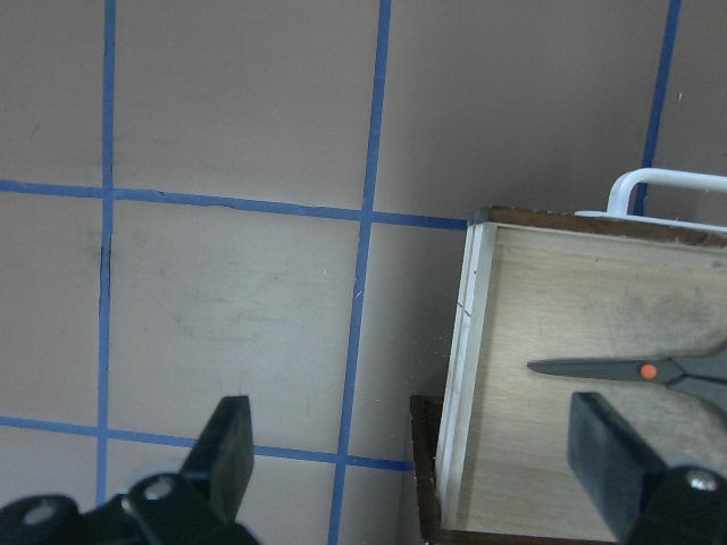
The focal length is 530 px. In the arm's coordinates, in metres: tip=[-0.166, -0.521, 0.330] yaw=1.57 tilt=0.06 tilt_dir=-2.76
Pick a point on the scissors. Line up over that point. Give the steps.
Scissors: pixel (693, 375)
Where the gripper would land: (402, 260)
Gap right in the picture ~ 0.197 m
Gap up in the picture ~ -0.065 m
Picture right, in the arm's axes = (cos(yaw), sin(yaw)) = (cos(1.57), sin(1.57)) = (0.001, 1.000)
Picture up, in the arm's axes = (-sin(yaw), cos(yaw)) = (-1.000, 0.001)
Move = gap right * picture right + gap up * picture up = 0.197 * (0.001, 1.000) + (-0.065) * (-1.000, 0.001) = (0.065, 0.197) m
New position = tip + move = (-0.166, -0.521) + (0.065, 0.197) = (-0.101, -0.324) m
Distance to move = sqrt(0.065**2 + 0.197**2) = 0.207 m
Lined up before the move (within 0.02 m)? 0.207 >= 0.02, so no
